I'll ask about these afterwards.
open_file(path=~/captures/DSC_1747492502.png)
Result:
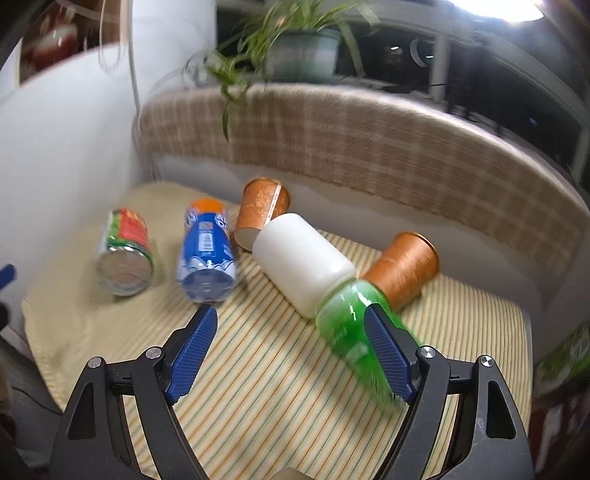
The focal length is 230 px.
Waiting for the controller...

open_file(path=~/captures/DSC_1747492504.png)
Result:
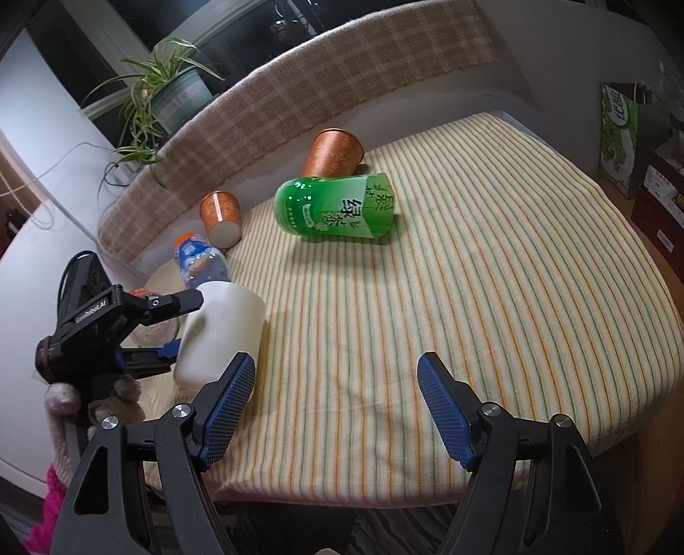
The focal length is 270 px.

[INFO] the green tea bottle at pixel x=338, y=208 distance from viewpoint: 9.1 inches.
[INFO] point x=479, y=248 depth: 7.8 inches.
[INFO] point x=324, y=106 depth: 13.9 inches.
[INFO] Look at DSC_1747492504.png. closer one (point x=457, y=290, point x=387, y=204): Point x=457, y=290.
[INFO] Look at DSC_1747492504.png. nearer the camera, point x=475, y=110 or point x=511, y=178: Point x=511, y=178.
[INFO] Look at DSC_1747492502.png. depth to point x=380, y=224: 12.7 inches.
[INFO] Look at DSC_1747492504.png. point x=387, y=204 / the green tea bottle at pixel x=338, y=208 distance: 1.9 inches.
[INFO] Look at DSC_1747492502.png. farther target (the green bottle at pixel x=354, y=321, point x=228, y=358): Point x=228, y=358.
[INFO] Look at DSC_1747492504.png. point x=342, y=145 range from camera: 12.1 inches.
